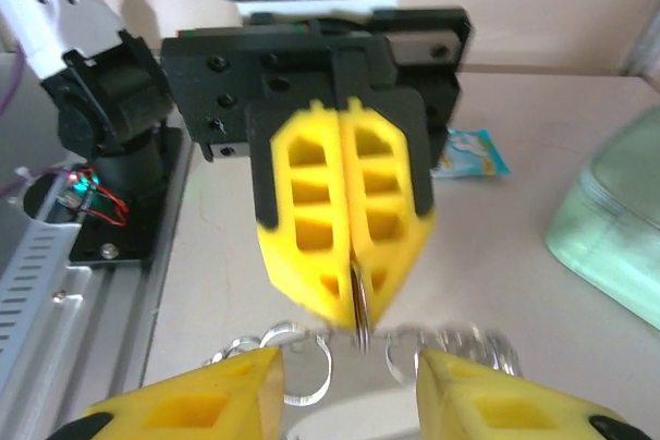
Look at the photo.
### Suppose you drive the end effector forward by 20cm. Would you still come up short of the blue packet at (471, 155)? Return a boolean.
True

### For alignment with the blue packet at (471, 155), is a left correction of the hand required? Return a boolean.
False

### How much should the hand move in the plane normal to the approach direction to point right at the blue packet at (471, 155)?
13.8cm right, 8.7cm down

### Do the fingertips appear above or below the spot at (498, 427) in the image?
Above

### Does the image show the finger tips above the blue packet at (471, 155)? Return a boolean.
False

